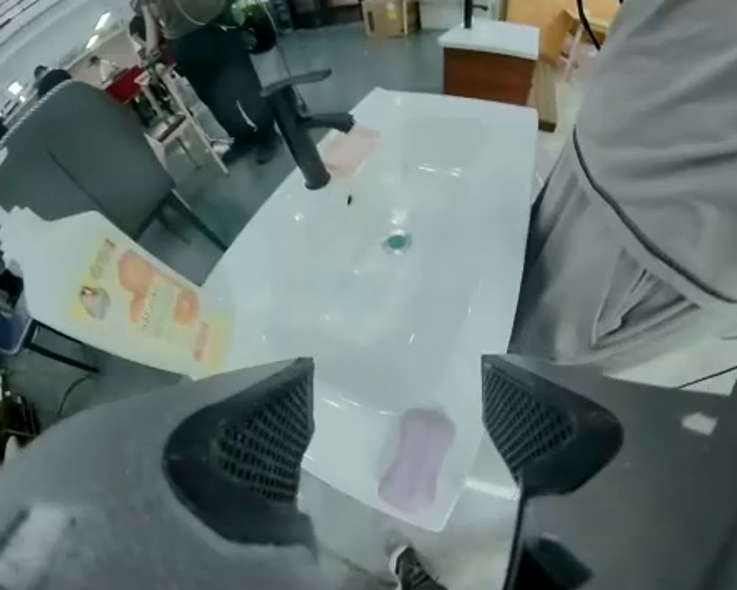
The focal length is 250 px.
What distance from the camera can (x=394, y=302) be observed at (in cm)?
42.2

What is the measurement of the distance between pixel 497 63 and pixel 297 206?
1002mm

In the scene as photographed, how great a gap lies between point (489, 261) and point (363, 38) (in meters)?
3.48

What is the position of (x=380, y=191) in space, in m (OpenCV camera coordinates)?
(0.021, -0.208, 0.472)

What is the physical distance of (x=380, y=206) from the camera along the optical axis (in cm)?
48.2

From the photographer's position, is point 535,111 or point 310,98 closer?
point 535,111

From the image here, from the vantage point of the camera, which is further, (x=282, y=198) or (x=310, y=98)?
(x=310, y=98)

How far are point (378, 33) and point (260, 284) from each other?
3.42 m

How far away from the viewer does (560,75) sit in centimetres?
154.3

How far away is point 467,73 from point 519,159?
2.661 ft

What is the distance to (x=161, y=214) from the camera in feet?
3.81

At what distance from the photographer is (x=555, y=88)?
1.47 m

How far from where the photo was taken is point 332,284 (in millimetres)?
436

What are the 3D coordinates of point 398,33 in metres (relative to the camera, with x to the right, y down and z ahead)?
(0.278, -2.960, 1.868)

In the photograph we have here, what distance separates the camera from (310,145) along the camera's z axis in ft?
1.07

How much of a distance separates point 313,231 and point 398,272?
6.47 inches

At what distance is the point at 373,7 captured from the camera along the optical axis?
1.63 meters

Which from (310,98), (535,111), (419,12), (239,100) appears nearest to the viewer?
(535,111)

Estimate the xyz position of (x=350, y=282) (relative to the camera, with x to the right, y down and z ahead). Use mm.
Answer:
(-33, -22, 450)

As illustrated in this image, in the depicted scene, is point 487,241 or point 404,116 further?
point 404,116

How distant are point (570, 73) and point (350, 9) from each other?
132.06 inches

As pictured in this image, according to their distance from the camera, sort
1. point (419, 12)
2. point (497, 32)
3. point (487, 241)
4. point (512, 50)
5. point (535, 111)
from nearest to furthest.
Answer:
point (487, 241), point (535, 111), point (512, 50), point (497, 32), point (419, 12)

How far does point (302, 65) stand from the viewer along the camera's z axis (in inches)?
72.96
